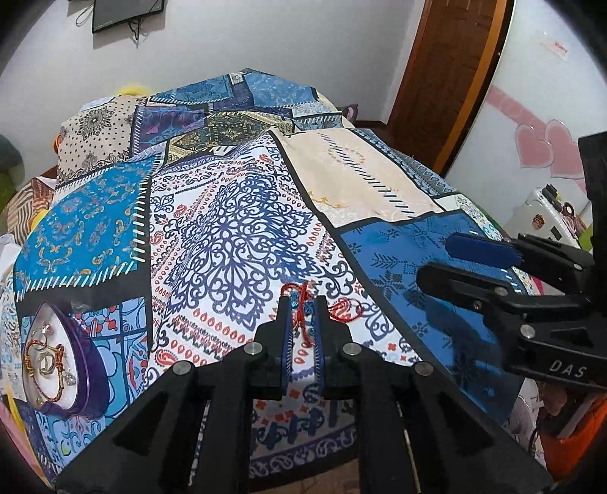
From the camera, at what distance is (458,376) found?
88 millimetres

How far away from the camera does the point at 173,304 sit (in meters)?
0.128

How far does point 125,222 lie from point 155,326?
0.408 feet

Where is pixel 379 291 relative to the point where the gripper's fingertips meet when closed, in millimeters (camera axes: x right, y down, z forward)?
(49, -5, 12)

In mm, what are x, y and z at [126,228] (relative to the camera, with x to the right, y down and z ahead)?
(-184, -17, 191)

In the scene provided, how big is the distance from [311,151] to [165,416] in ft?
1.016

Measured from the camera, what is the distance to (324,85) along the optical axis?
4.749 feet

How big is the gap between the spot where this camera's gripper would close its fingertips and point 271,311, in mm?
20

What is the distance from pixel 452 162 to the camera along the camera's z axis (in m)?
1.018

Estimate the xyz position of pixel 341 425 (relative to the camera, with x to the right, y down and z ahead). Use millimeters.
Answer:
(17, 83, 83)

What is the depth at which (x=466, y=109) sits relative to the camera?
2.559 feet

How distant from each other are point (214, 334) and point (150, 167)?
12.19 inches

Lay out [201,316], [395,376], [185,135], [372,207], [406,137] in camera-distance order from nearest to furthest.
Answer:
[395,376] < [201,316] < [372,207] < [185,135] < [406,137]

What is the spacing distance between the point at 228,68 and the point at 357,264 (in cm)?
146.5

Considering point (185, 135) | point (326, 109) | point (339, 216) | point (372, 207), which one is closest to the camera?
point (339, 216)

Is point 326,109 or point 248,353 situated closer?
point 248,353

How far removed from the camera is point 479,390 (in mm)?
79

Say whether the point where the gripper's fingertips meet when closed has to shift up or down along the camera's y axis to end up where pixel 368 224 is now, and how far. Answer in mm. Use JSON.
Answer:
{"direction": "up", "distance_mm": 51}

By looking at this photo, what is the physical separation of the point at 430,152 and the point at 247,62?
147.5cm

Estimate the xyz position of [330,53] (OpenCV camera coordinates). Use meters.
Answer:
(0.186, -1.351, 1.225)

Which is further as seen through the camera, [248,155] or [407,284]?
[248,155]

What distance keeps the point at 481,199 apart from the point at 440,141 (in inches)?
30.99

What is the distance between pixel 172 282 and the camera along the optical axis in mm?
163

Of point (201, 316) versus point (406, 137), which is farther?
point (406, 137)

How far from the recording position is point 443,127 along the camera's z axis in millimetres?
1357

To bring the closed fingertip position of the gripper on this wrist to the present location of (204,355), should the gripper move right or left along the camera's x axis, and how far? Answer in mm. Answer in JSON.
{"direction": "left", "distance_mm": 55}

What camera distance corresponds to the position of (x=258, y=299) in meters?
0.136
